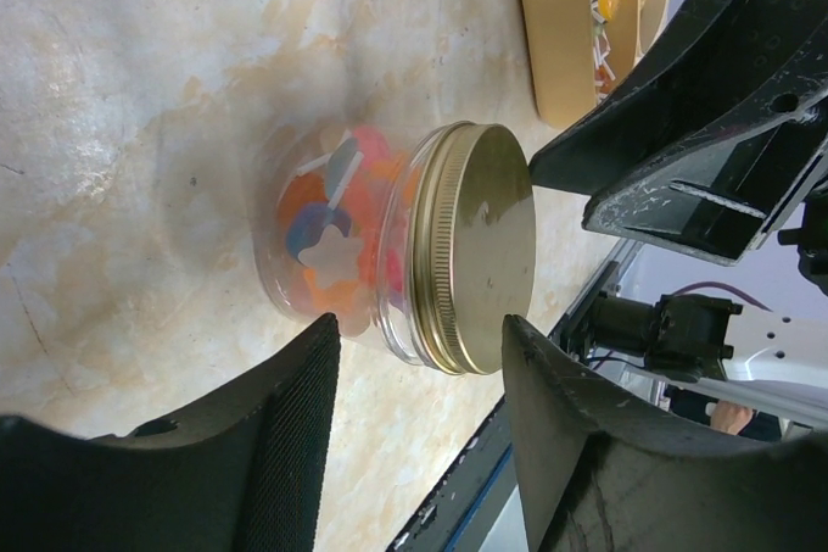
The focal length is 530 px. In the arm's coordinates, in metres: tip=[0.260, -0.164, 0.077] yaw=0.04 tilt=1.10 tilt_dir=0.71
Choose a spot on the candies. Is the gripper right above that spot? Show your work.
Candies: at (324, 247)
Going straight down, the gripper lands at: (411, 325)
Error right in the picture: about 0.004 m
Error up in the picture: about 0.018 m
Picture right, in the arm's axes = (cos(yaw), sin(yaw)) = (cos(0.04), sin(0.04)) = (0.999, 0.040)
Picture up, in the arm's axes = (-sin(yaw), cos(yaw)) = (-0.040, 0.999)
Move = error right * picture right + error up * picture up = 0.004 * (0.999, 0.040) + 0.018 * (-0.040, 0.999) = (0.003, 0.018) m
Goal = tip + move = (0.260, -0.164) + (0.003, 0.018) = (0.263, -0.146) m
Length of the move = sqrt(0.003^2 + 0.018^2) = 0.018 m
Lined up (within 0.02 m)? 0.018 < 0.02, so yes
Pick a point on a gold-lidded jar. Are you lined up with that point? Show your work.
Gold-lidded jar: at (384, 273)
Going straight down, the gripper lands at: (411, 325)
Error right in the picture: about 0.001 m
Error up in the picture: about 0.014 m
Picture right, in the arm's axes = (cos(yaw), sin(yaw)) = (cos(0.04), sin(0.04)) = (0.999, 0.040)
Picture up, in the arm's axes = (-sin(yaw), cos(yaw)) = (-0.040, 0.999)
Move = error right * picture right + error up * picture up = 0.001 * (0.999, 0.040) + 0.014 * (-0.040, 0.999) = (0.000, 0.014) m
Goal = tip + move = (0.260, -0.164) + (0.000, 0.014) = (0.260, -0.150) m
Length of the move = sqrt(0.000^2 + 0.014^2) = 0.014 m
Lined up (within 0.02 m)? 0.014 < 0.02, so yes
